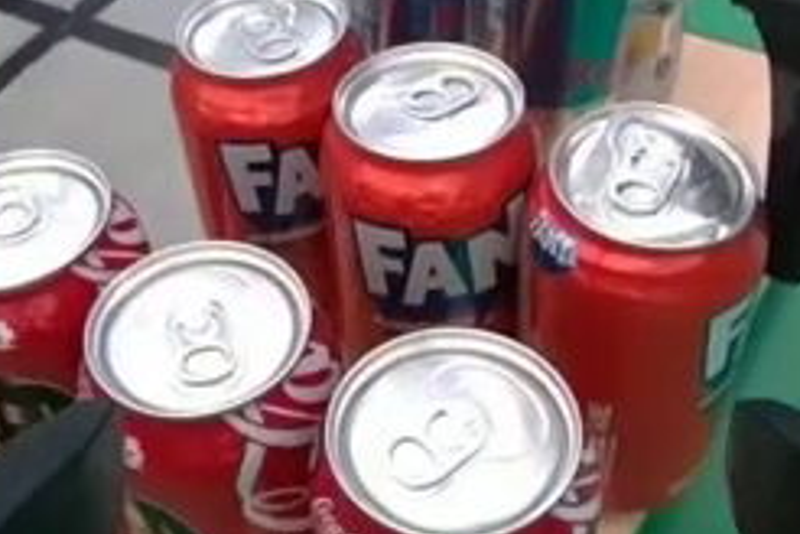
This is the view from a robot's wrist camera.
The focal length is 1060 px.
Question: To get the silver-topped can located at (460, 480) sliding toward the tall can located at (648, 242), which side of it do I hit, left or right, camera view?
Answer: left

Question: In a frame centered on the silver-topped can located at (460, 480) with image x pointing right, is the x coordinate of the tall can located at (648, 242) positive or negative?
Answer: positive

